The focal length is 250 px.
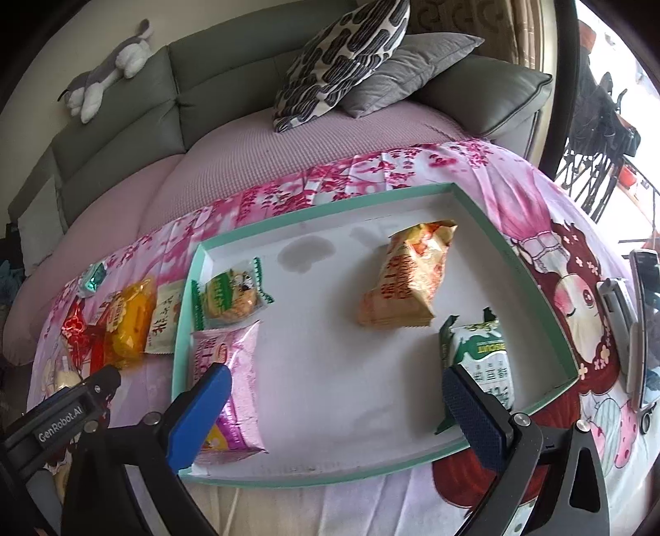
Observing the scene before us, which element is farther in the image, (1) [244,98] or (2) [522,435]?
(1) [244,98]

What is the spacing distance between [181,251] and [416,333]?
30.1cm

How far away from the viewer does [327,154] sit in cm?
37.5

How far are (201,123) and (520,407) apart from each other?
1066mm

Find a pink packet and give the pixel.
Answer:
(234, 369)

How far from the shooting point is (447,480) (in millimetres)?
119

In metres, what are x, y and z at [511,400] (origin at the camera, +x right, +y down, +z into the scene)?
(0.110, 0.069, 0.120)

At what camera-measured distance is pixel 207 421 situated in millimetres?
79

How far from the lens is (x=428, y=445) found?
13.6cm

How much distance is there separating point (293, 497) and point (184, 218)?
0.41 meters

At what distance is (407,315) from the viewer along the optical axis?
15.3 centimetres

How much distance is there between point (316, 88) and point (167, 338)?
1.629ft

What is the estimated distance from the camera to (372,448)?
14.2 centimetres

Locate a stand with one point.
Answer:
(621, 323)

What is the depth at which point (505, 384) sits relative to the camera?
0.12 m

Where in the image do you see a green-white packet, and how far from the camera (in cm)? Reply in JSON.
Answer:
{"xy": [482, 354], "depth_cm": 13.9}

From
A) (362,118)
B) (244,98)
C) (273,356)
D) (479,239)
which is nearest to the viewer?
(273,356)

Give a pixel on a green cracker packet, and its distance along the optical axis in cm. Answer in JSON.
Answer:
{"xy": [231, 295], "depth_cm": 20.5}

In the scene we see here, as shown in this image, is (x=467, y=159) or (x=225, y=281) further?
(x=467, y=159)

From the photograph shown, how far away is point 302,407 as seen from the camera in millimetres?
165

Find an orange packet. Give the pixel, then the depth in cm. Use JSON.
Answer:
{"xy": [408, 280], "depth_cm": 15.6}

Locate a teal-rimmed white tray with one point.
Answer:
[536, 284]

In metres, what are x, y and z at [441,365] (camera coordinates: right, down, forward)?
(0.076, 0.054, 0.165)
